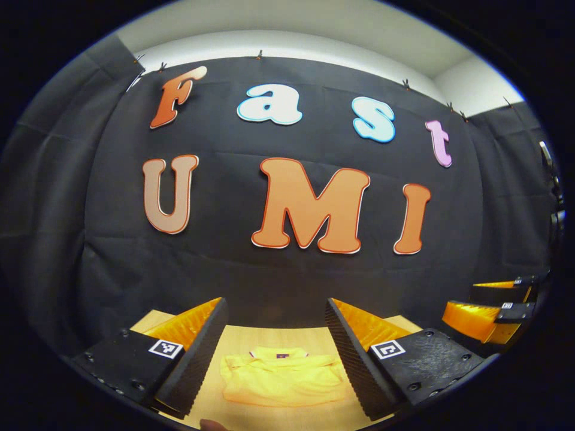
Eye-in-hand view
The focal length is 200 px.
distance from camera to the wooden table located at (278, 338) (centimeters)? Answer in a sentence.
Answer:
The z-distance from the camera to the wooden table located at (278, 338) is 60.7 centimeters.
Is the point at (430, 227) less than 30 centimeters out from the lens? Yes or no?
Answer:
no
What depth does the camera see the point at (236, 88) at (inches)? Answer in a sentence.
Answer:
The point at (236, 88) sits 22.7 inches from the camera.
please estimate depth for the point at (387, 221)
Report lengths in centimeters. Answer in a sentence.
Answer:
From where the picture was taken, the point at (387, 221) is about 59.6 centimeters away.
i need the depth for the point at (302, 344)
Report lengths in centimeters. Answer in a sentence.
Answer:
Looking through the camera, the point at (302, 344) is about 57.1 centimeters away.
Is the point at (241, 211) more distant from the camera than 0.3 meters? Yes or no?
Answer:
yes
